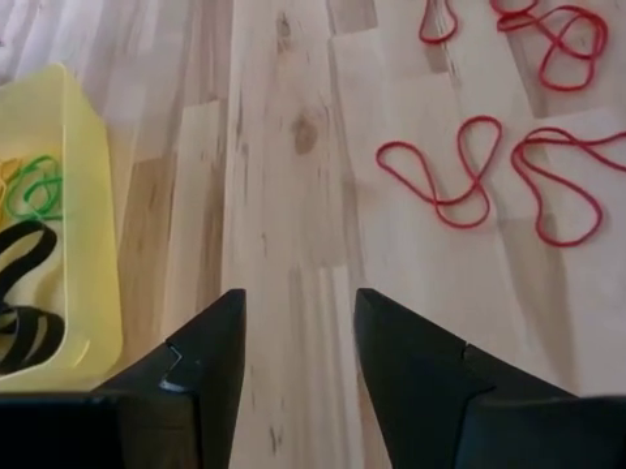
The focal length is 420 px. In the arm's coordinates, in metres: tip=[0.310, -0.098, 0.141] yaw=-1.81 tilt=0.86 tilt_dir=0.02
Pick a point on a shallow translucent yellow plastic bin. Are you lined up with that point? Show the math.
Shallow translucent yellow plastic bin: at (34, 119)
Spot straight below the gripper: (366, 389)
Offset right in the picture ≈ -0.271 m
Offset up in the picture ≈ 0.242 m
Picture right, in the arm's axes = (cos(yaw), sin(yaw)) = (cos(-1.81), sin(-1.81)) = (-0.237, -0.972)
Picture up, in the arm's axes = (-sin(yaw), cos(yaw)) = (0.972, -0.237)
Move = offset right × picture right + offset up × picture up = -0.271 × (-0.237, -0.972) + 0.242 × (0.972, -0.237) = (0.299, 0.206) m
Goal = tip + move = (0.310, -0.098) + (0.299, 0.206) = (0.609, 0.108) m
Length of the move = √(0.299² + 0.206²) = 0.363 m
Lined up (within 0.02 m)? 0.363 ≥ 0.02, so no
